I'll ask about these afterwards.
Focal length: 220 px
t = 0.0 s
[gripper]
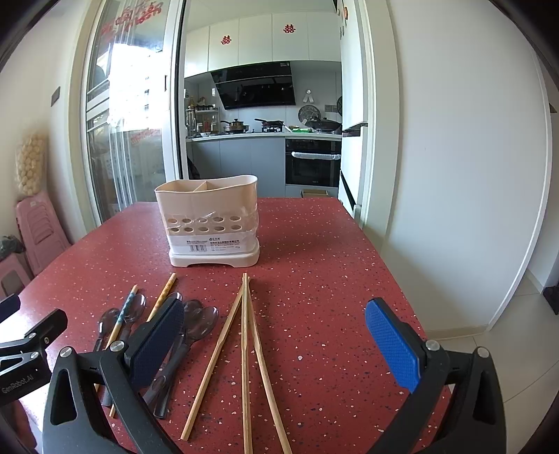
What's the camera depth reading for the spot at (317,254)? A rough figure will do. ~37 centimetres.
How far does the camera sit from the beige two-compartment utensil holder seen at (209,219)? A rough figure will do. ~30 centimetres.
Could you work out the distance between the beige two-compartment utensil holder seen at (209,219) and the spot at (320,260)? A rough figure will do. ~19 centimetres.
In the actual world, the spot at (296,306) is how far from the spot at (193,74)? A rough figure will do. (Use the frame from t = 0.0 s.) ~266 centimetres.
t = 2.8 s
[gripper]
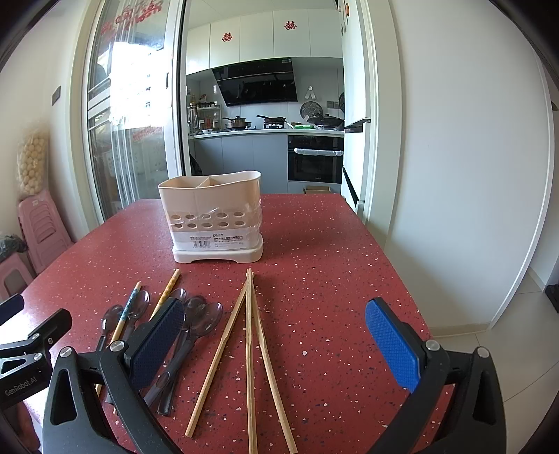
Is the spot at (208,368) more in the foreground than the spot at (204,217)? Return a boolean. True
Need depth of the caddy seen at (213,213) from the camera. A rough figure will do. ~30 centimetres.
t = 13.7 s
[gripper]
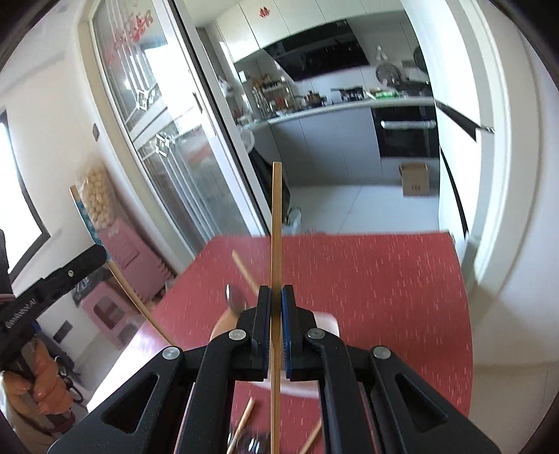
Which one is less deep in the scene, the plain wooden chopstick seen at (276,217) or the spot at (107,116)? The plain wooden chopstick seen at (276,217).
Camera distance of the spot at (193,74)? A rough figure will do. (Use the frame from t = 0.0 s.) ~179 centimetres.
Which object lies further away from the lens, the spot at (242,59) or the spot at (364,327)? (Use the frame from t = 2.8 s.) The spot at (242,59).
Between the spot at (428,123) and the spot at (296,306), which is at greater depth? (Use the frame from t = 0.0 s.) The spot at (428,123).
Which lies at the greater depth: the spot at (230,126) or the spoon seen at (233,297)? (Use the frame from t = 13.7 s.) The spot at (230,126).
